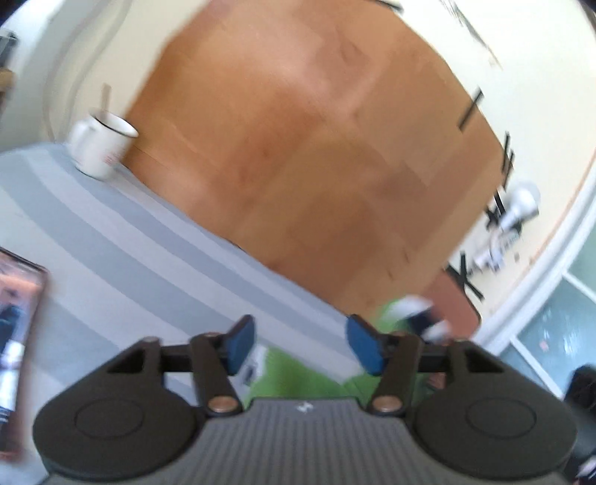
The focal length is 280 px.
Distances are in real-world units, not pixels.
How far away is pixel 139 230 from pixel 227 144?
218 mm

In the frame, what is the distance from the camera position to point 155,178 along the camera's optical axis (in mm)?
451

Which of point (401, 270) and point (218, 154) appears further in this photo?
point (401, 270)

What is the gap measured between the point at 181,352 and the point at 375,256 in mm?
540

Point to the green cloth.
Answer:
(298, 377)

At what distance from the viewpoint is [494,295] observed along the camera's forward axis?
721 millimetres

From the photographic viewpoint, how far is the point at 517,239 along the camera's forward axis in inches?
25.17

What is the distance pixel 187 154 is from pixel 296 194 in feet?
0.707

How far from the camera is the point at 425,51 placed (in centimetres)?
39.8

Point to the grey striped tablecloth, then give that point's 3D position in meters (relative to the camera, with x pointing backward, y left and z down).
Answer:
(112, 231), at (-0.284, 0.238, -0.031)

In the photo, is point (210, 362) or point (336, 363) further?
point (336, 363)

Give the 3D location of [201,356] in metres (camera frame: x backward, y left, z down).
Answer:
(-0.082, 0.033, 0.032)

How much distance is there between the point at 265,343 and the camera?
1.118 ft

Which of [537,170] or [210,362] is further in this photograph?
[537,170]

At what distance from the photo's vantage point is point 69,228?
0.749 feet

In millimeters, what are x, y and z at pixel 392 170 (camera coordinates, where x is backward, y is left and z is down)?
(-506, -168, -166)

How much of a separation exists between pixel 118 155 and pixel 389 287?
60.4 centimetres

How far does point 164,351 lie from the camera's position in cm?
8.4

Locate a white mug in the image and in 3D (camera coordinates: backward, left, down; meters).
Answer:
(102, 147), at (-0.305, 0.295, -0.159)

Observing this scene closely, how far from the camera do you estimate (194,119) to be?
0.419 metres
